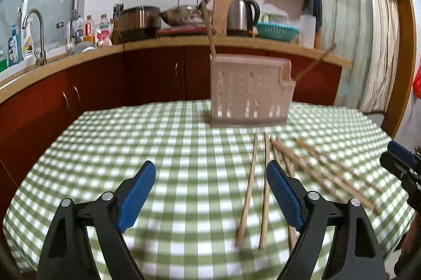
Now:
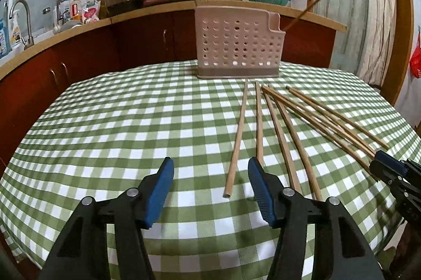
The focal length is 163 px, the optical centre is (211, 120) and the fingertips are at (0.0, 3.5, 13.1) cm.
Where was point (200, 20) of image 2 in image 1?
[216, 72]
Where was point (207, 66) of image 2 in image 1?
[220, 116]
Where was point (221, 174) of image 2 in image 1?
[233, 228]
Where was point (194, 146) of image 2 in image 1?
[210, 201]
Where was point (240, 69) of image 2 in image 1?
[251, 120]
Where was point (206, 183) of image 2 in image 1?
[221, 234]
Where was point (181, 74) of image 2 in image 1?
[194, 120]
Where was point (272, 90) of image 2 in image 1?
[279, 144]
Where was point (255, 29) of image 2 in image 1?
[267, 82]
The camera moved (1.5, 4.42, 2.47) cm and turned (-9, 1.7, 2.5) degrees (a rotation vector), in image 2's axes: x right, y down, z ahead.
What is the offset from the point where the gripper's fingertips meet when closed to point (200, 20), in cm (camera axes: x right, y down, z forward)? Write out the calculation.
Match in image 1: (216, 72)
Lens distortion: too large to triangulate
Depth ≈ 24.9 cm
Right of the camera ≈ -1.9 cm
Down from the camera ≈ -17.7 cm
From the fingertips = (right, down, depth) − fingertips = (-1.9, -17.7, 24.9) − (0.0, 3.5, 13.1) = (-1.9, -21.2, 11.8) cm
Between the fingers? no
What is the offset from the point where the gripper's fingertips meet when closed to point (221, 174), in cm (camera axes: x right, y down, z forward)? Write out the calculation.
Match in image 1: (233, 228)
Lens distortion: too large to triangulate
Depth ≈ 14.7 cm
Right of the camera ≈ 1.0 cm
Down from the camera ≈ 5.1 cm
From the fingertips = (right, down, depth) − fingertips = (1.0, 5.1, 14.7) − (0.0, 3.5, 13.1) = (1.0, 1.6, 1.6) cm
Between the fingers? no
